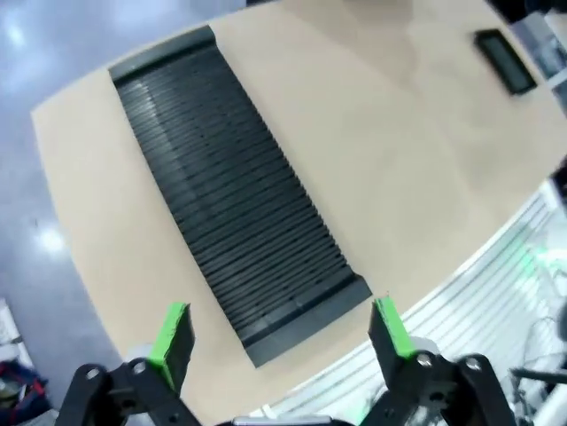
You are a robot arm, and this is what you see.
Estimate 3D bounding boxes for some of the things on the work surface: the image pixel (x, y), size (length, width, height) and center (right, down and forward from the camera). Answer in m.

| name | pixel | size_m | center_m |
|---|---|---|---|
| black ribbed plastic tray | [267, 256] | [0.475, 0.176, 0.048] | [-0.080, -0.052, 0.430] |

